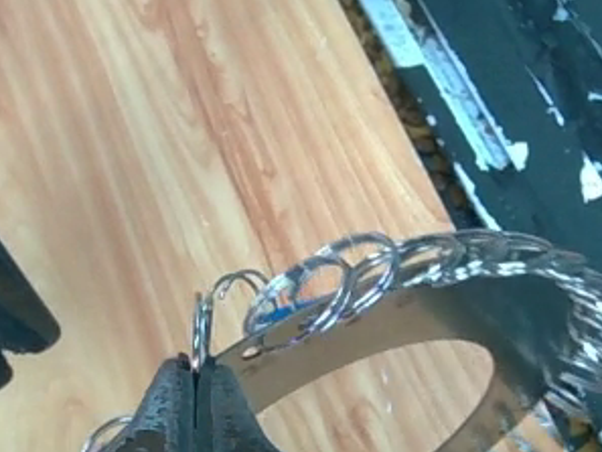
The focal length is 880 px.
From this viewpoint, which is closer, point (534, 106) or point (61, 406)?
point (534, 106)

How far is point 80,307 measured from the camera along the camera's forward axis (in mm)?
359

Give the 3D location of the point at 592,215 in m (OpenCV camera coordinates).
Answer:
(0.096, -0.003, 0.305)

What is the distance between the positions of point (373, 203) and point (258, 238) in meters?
0.047

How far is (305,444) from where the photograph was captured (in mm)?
310

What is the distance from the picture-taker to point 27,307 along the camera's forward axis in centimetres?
16.9

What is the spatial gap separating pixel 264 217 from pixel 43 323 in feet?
0.584

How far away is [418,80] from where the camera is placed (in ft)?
1.129

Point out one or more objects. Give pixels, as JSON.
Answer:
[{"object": "keyring", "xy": [438, 353]}]

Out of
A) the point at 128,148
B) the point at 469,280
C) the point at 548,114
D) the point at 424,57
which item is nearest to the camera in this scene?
the point at 469,280

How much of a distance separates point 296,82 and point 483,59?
0.073 metres

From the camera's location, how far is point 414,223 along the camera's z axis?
32.4 cm

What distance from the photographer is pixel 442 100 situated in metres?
0.338

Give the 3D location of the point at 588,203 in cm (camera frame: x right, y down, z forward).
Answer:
(9.5, -0.7, 30.7)

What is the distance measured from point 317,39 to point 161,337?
0.446 ft

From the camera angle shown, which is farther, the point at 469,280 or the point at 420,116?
the point at 420,116

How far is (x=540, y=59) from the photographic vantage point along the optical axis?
1.080 feet

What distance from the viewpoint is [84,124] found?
390 millimetres
